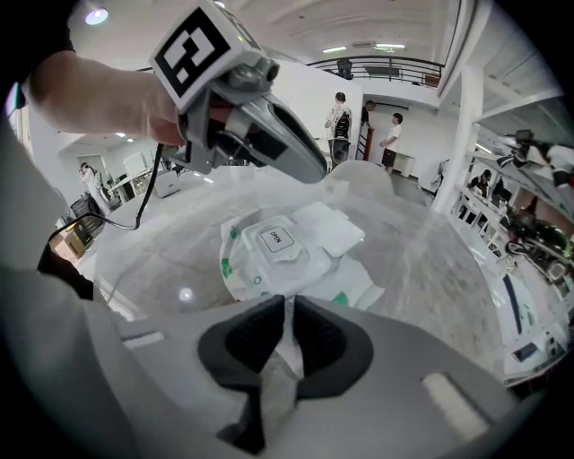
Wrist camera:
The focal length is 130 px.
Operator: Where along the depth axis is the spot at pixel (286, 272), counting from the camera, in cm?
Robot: 12.1 cm
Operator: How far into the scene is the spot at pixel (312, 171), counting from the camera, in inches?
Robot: 4.7 in
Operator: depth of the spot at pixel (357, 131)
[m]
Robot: 2.407 m
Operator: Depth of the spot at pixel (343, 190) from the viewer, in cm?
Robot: 39.2 cm
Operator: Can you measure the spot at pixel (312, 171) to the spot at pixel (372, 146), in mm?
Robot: 5803 mm
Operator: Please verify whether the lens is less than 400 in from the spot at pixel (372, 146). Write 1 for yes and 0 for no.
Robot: 1
